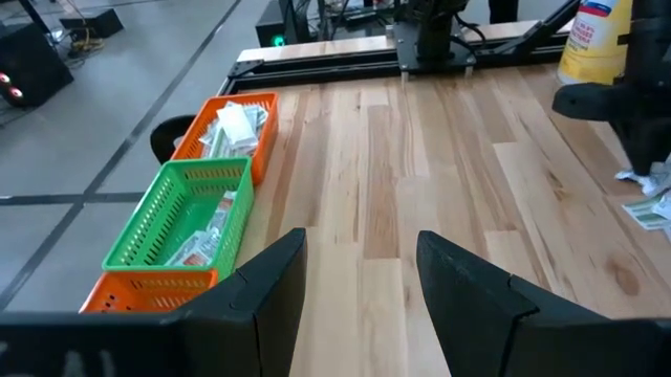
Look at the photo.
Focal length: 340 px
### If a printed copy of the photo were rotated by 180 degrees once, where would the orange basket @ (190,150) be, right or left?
right

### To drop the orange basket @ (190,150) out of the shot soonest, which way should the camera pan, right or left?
right

